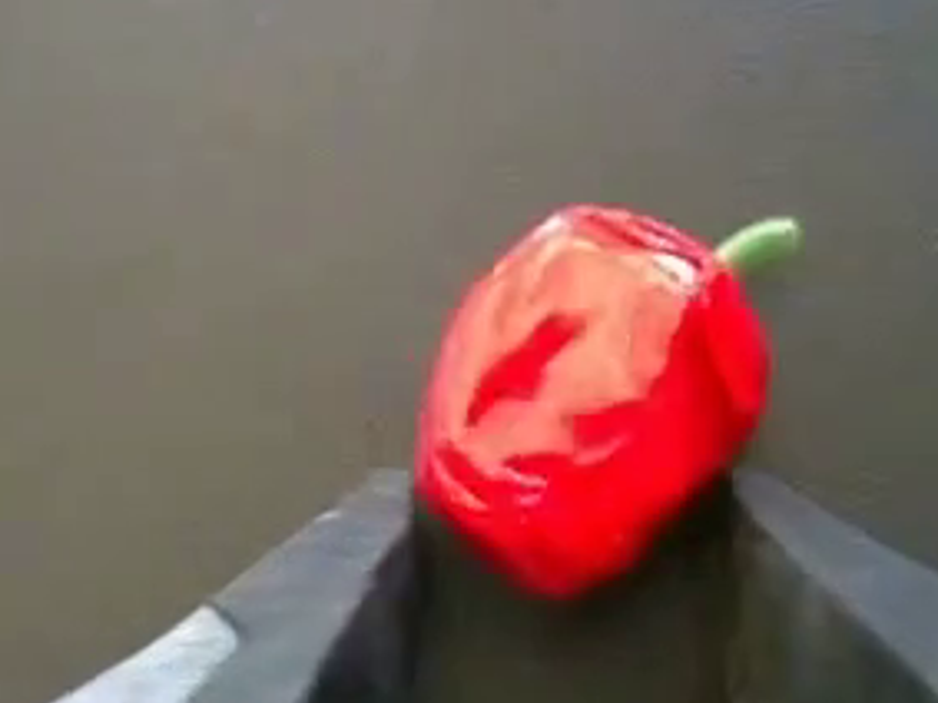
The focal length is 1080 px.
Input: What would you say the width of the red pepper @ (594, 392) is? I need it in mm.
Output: approx. 30 mm
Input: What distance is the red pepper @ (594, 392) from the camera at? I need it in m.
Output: approx. 0.093 m
